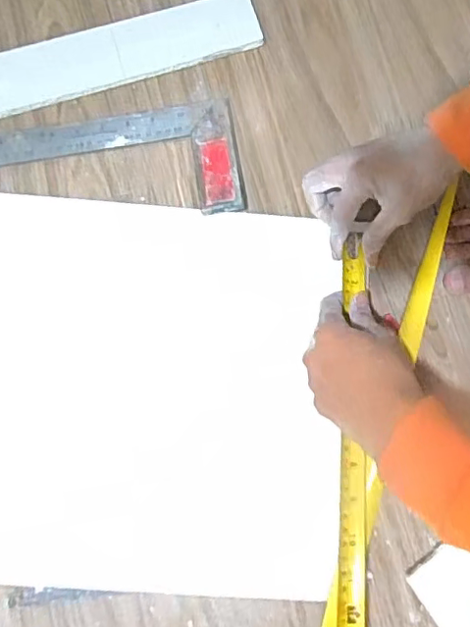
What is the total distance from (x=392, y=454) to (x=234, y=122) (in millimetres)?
357

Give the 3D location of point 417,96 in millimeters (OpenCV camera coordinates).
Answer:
(188, -225, 520)

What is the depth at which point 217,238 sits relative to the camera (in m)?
0.556

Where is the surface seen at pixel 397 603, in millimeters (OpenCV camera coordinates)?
(145, 250, 496)

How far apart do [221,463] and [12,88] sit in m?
0.428

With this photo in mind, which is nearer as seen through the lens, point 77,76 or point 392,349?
point 392,349

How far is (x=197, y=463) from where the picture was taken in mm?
573

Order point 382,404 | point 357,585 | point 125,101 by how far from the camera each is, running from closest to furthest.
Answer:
point 382,404 < point 357,585 < point 125,101

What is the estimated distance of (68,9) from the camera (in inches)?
22.66

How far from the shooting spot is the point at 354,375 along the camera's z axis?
39.7 cm

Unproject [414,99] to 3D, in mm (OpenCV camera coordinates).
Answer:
(185, -222, 521)

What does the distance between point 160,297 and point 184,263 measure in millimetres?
44

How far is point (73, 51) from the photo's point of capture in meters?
0.559

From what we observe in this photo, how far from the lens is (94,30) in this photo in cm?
55.9

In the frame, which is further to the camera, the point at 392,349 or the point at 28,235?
the point at 28,235

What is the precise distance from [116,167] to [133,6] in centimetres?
18.5

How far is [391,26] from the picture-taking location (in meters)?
0.527

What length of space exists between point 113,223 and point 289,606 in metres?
0.386

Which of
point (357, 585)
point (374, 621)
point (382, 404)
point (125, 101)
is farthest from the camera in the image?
point (125, 101)

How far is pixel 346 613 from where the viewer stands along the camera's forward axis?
1.432 ft

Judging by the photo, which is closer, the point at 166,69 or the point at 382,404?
the point at 382,404

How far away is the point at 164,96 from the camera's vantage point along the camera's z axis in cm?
55.7

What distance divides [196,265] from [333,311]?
0.597 feet
